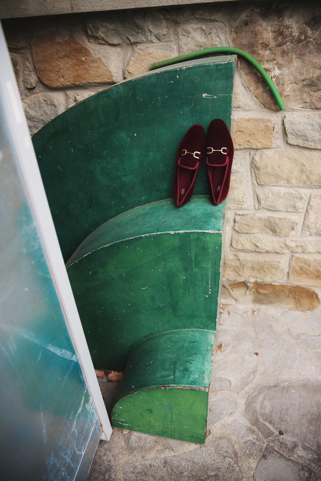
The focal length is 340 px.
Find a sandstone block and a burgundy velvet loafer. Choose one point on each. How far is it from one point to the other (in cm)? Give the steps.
Sandstone block: pixel (68, 62), depth: about 119.6 cm
Burgundy velvet loafer: pixel (218, 160), depth: about 106.7 cm
Difference in the image plane: about 63.9 cm
Depth difference = 119.6 - 106.7 = 12.9 cm
Distance = sqrt(difference in the image plane^2 + depth difference^2) = sqrt(63.9^2 + 12.9^2) = 65.2 cm
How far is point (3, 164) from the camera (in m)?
0.577
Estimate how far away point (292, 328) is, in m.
1.340
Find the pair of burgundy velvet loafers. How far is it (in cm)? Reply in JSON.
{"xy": [213, 162], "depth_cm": 106.6}
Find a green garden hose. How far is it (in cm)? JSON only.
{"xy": [226, 51], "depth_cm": 107.4}
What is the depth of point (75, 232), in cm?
121.5
